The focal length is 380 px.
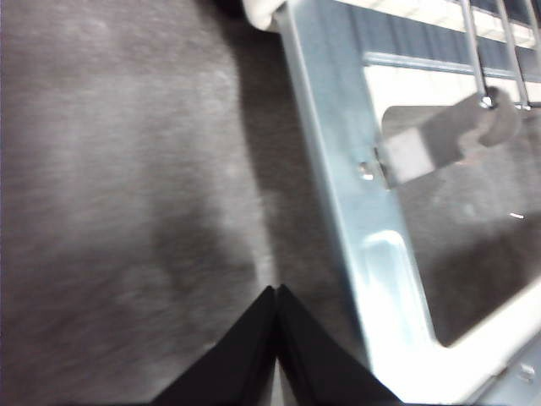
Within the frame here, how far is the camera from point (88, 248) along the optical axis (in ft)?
0.359

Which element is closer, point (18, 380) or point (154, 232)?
point (18, 380)

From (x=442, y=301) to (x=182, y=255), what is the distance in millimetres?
146

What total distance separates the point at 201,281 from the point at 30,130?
0.218 ft

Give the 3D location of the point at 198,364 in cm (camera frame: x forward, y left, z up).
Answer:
(7.9, 1.6, -3.3)

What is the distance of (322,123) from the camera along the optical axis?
11.6 cm

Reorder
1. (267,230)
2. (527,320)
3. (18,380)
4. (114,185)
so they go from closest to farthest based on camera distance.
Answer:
1. (18,380)
2. (114,185)
3. (267,230)
4. (527,320)

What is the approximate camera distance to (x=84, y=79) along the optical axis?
0.386 feet

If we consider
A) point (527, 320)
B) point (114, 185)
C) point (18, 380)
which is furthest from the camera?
point (527, 320)

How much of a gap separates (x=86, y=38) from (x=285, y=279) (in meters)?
0.106

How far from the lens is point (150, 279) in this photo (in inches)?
4.64

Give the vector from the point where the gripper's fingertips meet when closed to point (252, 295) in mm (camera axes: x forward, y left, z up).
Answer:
(14, 10, -3)

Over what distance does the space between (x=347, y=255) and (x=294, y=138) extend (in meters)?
0.068

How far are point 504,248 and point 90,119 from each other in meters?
0.252

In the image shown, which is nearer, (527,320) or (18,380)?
(18,380)

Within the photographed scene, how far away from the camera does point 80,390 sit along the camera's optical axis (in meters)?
0.102

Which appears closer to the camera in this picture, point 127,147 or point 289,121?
point 127,147

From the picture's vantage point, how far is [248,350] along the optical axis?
3.27 inches

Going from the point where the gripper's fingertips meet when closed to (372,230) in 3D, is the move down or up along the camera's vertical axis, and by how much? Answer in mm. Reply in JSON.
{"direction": "up", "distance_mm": 21}

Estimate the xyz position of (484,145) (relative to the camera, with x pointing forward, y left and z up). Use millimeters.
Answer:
(108, -58, 16)

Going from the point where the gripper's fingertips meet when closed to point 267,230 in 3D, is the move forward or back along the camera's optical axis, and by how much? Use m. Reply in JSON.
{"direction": "forward", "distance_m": 0.023}

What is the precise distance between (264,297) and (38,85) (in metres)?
0.088

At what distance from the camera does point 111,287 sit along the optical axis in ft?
0.364

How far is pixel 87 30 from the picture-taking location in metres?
0.121

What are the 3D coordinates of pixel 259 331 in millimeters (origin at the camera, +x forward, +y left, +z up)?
(91, 4, -30)

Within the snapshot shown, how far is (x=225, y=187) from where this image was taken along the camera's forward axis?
5.48 inches

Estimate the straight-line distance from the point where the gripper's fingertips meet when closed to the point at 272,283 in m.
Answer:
0.020
